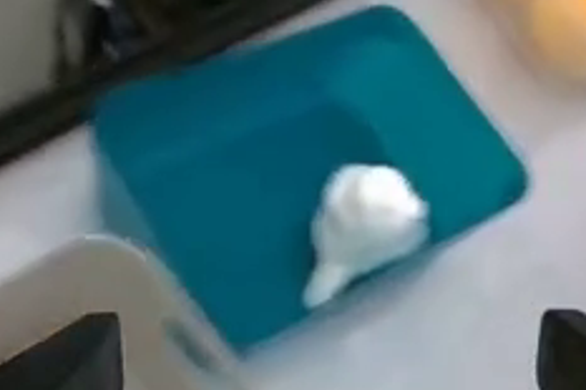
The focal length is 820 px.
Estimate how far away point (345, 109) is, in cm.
46.4
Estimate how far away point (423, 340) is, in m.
0.414
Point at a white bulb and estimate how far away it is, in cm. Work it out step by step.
Pixel: (365, 225)
Opposite edges: (325, 184), (374, 269)
Size in the image = √((374 − 325)² + (269 − 184)²) = 98 px
Actual size ≈ 4.7 cm
Depth = focal length × actual size / size in the image = 820 × 4.7 / 98 = 39.3 cm
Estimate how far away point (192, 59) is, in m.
0.447
